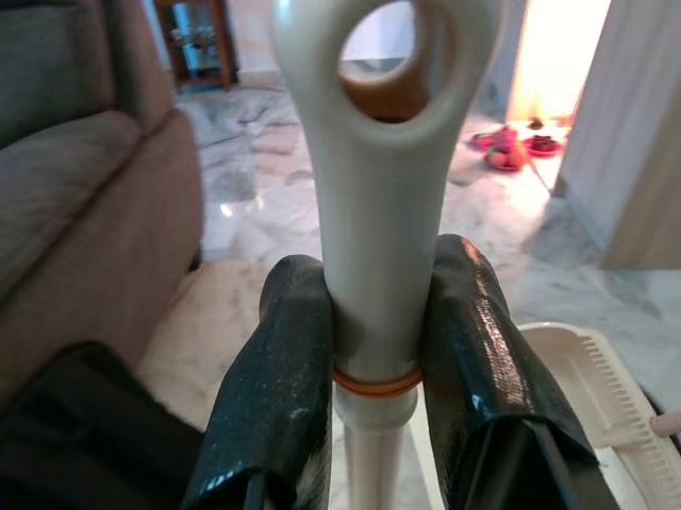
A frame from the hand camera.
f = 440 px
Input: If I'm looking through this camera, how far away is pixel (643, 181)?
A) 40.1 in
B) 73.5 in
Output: A
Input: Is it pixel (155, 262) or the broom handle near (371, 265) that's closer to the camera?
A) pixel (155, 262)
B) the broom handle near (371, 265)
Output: B
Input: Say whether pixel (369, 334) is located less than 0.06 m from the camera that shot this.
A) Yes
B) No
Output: B
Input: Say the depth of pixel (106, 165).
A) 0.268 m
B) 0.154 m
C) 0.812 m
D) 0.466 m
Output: C
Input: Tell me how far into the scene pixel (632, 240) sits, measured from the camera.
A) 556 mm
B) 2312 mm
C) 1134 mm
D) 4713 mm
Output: C
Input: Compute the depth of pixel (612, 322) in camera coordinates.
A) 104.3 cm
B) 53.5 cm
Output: A
